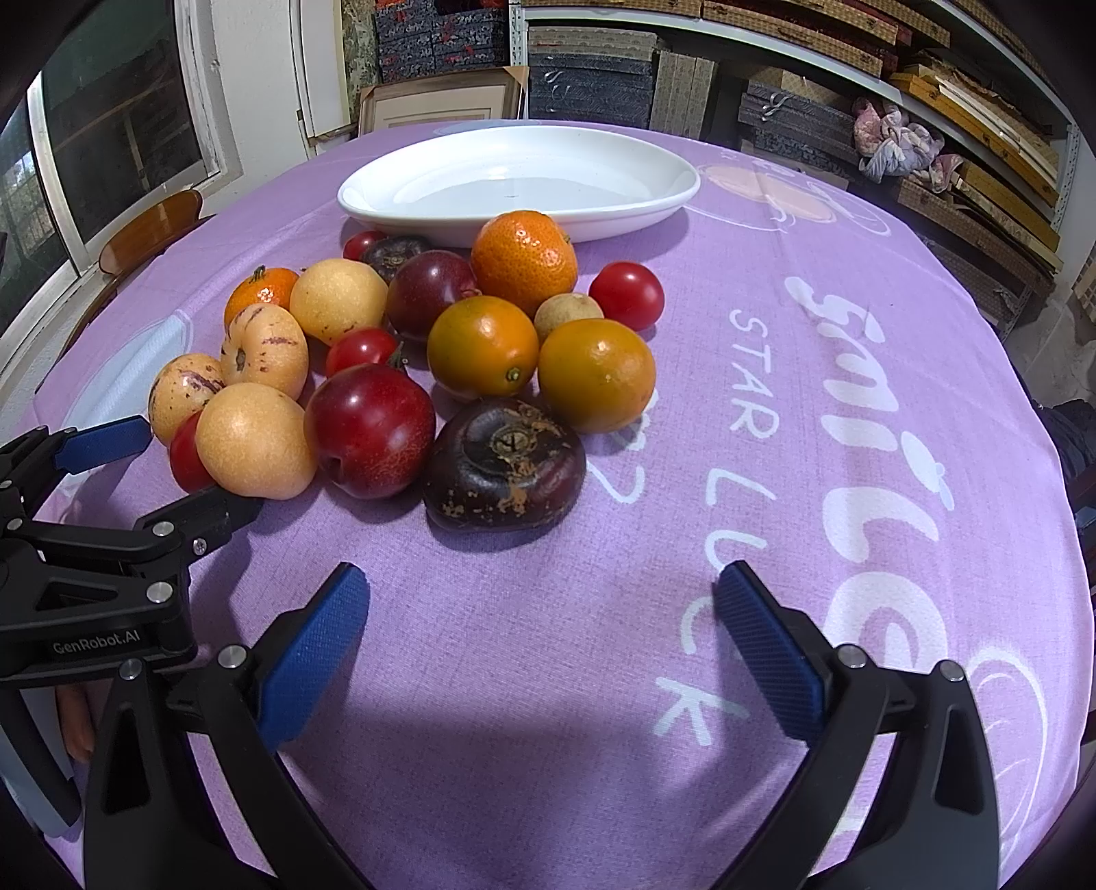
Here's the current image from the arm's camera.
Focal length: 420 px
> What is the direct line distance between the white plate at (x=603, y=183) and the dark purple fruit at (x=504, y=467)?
290 millimetres
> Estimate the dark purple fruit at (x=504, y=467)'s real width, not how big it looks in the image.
45 millimetres
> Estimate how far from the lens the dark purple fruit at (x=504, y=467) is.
114 millimetres
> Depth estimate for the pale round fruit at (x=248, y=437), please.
105 millimetres
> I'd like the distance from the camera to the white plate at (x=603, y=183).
290 millimetres
